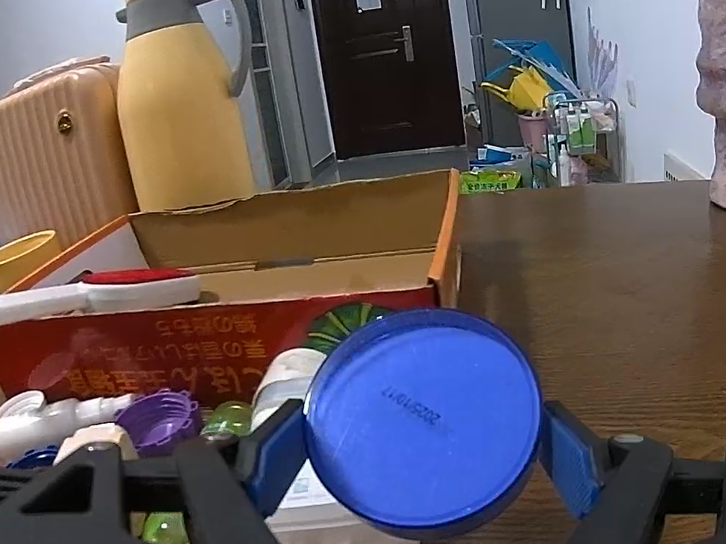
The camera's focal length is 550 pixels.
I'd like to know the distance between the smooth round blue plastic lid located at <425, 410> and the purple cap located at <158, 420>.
19 centimetres.
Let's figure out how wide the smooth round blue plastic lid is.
6 centimetres.
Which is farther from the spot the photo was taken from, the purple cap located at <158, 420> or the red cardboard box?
The red cardboard box.
